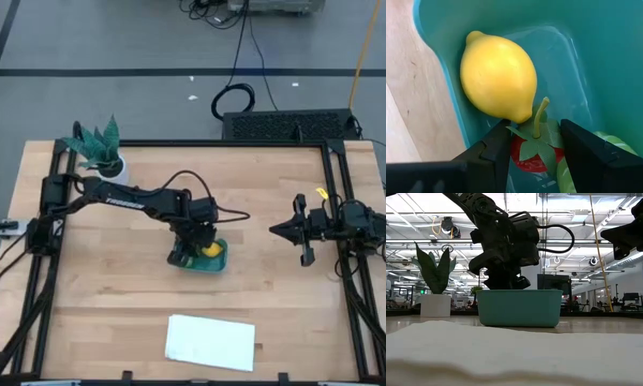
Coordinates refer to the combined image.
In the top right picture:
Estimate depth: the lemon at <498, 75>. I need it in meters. Roughly 0.082 metres.
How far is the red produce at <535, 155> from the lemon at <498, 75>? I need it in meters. Roughly 0.045 metres.
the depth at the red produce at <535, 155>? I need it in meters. Roughly 0.088 metres.
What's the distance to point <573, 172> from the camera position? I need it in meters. Roughly 0.085 metres.
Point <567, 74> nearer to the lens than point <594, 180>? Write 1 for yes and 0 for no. 0
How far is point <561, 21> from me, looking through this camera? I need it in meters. Roughly 0.122 metres.
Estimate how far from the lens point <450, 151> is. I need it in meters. Roughly 0.120 metres.
